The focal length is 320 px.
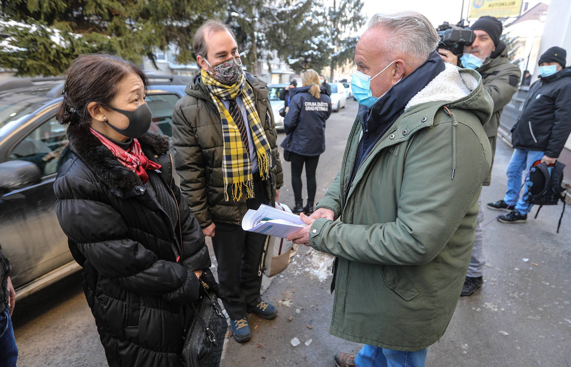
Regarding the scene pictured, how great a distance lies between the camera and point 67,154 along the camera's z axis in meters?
2.92

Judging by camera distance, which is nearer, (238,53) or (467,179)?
(467,179)

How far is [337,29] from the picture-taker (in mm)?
31938

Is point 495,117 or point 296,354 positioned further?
point 495,117

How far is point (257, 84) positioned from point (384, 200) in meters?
1.57

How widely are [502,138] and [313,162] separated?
805 centimetres

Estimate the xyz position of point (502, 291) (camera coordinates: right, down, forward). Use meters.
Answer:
(2.07, 1.03, 3.08)

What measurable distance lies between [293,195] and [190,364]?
418 centimetres

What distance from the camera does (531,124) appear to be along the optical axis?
4.01 meters

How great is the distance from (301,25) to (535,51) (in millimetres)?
11794

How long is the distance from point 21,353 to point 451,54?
161 inches

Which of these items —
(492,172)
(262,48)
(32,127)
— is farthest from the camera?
(262,48)

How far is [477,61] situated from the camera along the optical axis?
116 inches

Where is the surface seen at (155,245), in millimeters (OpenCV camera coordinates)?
(-627, 297, 1554)

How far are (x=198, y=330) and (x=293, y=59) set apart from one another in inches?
976

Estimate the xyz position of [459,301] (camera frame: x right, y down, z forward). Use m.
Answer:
(1.58, 1.07, 2.91)

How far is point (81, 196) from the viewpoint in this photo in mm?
1329

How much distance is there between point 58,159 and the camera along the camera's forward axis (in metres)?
2.83

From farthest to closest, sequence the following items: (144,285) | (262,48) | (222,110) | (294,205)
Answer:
(262,48) → (294,205) → (222,110) → (144,285)

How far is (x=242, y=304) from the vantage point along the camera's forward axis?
8.47ft

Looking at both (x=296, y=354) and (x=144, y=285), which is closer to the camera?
(x=144, y=285)

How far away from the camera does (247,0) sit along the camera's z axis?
51.0 ft

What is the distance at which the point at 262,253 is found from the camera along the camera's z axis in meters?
2.62
